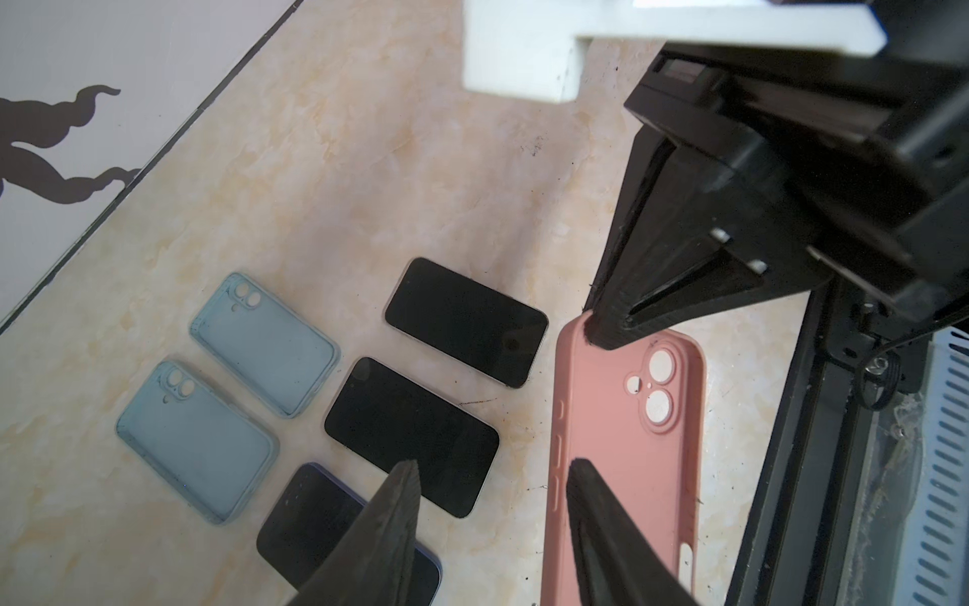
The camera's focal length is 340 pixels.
### Would the blue-edged phone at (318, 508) have to move leftward in the picture to reach its centre?
No.

### To bring the blue-edged phone and the gripper together by moving only the blue-edged phone, which way should it go in the camera view: right or left?
Right.

### Suppose the image is cut in two down the middle and only the right piece is saved. Is the pink phone case at (644, 455) in the saved piece?
Yes.

